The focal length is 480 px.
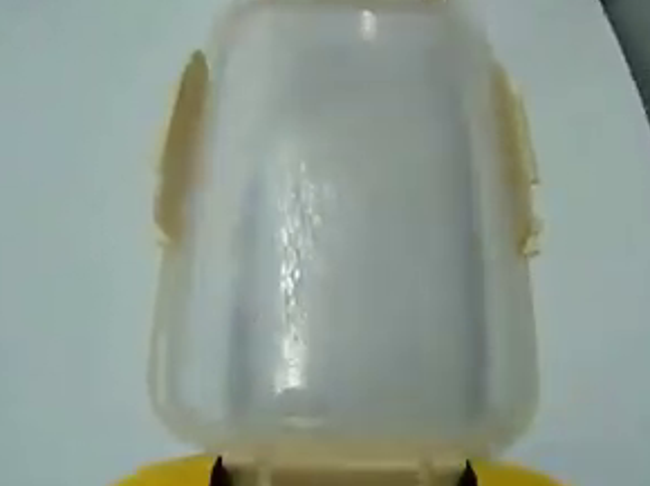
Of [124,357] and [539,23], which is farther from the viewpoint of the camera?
[539,23]

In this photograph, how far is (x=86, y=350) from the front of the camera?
214 millimetres

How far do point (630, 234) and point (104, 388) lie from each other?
0.280 m

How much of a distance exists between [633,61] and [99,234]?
0.384m

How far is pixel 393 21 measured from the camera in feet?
0.603

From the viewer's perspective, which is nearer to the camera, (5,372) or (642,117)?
(5,372)

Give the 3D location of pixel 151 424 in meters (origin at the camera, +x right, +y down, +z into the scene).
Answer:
(-0.081, 0.084, 0.198)

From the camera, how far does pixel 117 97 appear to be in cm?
27.5

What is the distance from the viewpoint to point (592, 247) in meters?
0.213

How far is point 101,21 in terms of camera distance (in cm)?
31.1

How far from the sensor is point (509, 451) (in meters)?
0.180

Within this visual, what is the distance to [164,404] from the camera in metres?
0.197

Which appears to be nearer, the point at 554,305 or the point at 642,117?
the point at 554,305

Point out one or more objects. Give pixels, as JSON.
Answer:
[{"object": "clear container", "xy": [344, 225]}]

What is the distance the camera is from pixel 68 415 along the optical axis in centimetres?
20.2

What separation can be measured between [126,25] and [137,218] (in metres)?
0.168

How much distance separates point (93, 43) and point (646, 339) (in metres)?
0.401

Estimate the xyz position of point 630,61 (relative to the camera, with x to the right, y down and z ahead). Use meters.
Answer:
(0.233, -0.140, 0.288)
